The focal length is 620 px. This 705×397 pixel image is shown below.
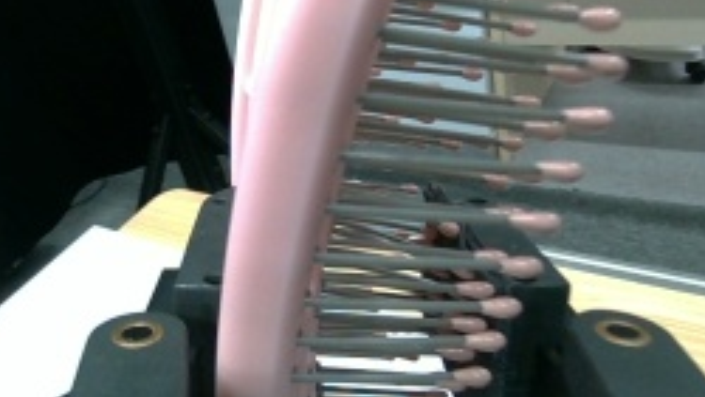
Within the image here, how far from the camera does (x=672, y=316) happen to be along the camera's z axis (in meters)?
0.413

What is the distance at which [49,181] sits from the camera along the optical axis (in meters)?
1.471

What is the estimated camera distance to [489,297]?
0.270 feet

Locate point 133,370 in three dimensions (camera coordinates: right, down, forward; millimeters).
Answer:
(-24, 19, 66)

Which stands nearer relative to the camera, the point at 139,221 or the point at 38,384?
the point at 38,384

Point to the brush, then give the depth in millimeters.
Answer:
(283, 156), 60 millimeters

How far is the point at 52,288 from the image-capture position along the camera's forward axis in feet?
1.679

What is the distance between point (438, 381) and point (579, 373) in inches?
0.69

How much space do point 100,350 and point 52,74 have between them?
1537 mm

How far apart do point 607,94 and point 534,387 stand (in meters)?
1.881

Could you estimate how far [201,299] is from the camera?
7.9cm

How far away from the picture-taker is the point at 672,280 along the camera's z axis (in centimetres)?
120.0

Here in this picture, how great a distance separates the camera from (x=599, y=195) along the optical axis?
1.475 metres

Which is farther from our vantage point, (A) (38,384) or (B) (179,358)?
(A) (38,384)

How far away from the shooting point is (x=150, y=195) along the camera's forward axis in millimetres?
1582

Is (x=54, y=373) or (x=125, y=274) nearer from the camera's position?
(x=54, y=373)

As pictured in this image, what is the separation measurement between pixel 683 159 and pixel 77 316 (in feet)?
4.778

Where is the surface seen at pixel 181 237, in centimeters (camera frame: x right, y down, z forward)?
(-16.4, 3.8, 57.5)
